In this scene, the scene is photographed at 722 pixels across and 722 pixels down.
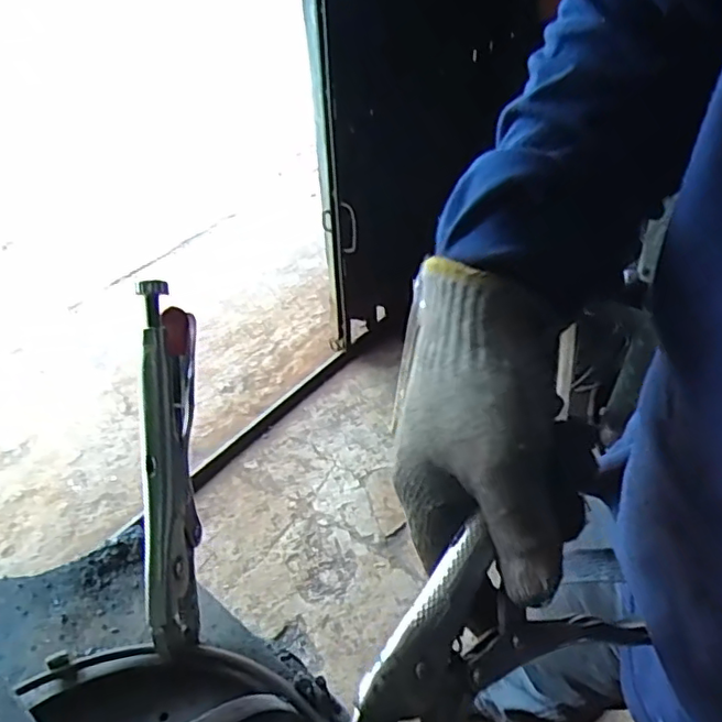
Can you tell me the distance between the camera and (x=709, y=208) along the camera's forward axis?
9.12 inches

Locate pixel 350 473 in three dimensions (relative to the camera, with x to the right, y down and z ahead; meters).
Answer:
(-0.024, 0.264, 1.478)

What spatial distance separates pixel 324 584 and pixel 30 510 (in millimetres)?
786

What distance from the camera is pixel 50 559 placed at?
1.40 metres

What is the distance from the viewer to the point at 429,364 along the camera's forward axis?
271mm

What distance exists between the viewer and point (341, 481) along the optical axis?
146.4 centimetres

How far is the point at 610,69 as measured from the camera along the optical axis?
274mm

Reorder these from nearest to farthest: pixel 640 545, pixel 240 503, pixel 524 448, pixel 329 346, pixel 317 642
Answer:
pixel 524 448 → pixel 640 545 → pixel 317 642 → pixel 240 503 → pixel 329 346

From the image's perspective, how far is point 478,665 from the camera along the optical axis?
10.33 inches

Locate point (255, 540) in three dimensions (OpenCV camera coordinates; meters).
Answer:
(-0.229, 0.391, 1.372)

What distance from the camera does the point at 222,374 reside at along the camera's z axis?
71.91 inches

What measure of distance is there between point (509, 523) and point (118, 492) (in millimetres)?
1443

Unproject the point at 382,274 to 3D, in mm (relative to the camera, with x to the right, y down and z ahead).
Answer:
(57, -231, 1685)

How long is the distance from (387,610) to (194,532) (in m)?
0.98

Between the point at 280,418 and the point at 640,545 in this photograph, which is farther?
the point at 280,418

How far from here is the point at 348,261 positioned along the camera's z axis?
1.58 metres

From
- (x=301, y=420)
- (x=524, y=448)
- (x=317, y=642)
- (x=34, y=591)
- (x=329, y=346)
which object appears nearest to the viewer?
(x=524, y=448)

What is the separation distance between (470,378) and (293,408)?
1.41m

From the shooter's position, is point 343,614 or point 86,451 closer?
point 343,614

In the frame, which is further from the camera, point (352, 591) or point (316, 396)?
point (316, 396)

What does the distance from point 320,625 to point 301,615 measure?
46 millimetres

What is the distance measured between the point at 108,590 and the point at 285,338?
156.8 cm

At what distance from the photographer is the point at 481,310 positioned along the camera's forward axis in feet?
0.86
